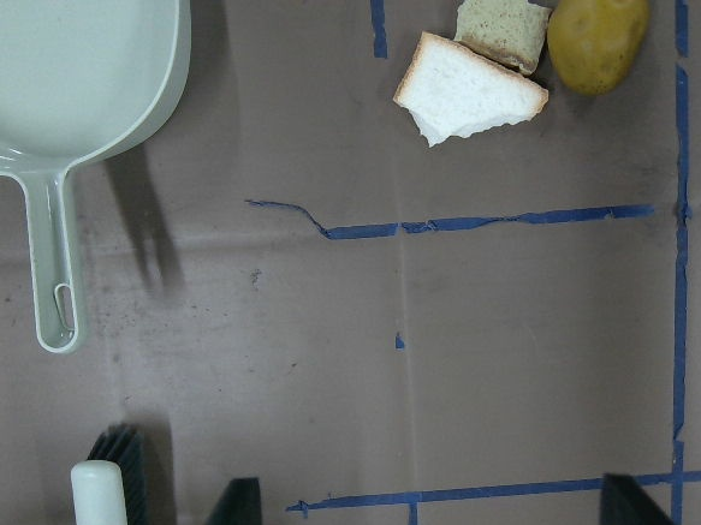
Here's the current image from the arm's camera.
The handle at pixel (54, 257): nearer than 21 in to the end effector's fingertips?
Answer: Yes
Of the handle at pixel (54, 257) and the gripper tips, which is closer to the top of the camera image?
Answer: The handle at pixel (54, 257) is closer to the top edge than the gripper tips.
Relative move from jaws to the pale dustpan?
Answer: 9.6 in left, 7.8 in up and 11.9 in forward in the gripper frame.
